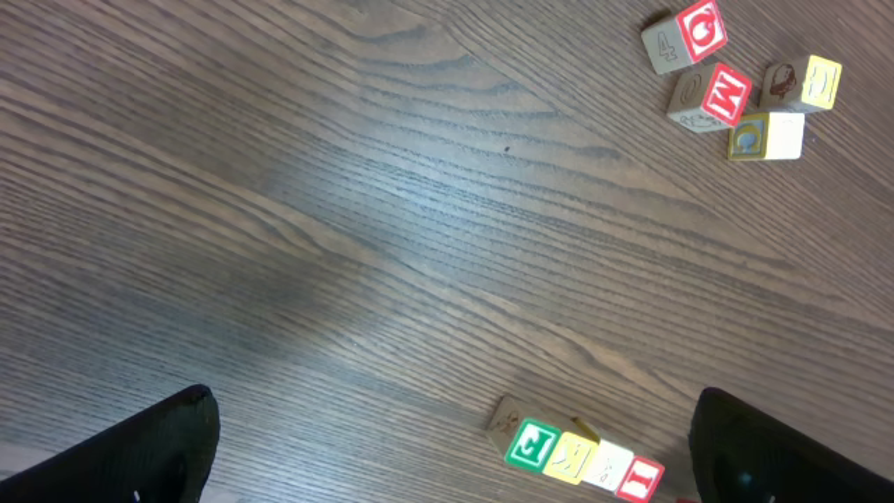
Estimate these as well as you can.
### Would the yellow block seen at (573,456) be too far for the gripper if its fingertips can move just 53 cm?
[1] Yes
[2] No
2

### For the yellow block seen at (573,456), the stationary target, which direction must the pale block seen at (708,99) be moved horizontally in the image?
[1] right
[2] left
2

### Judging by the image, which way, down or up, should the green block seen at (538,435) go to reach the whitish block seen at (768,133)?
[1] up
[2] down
1

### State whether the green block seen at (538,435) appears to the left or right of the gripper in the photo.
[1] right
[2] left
1

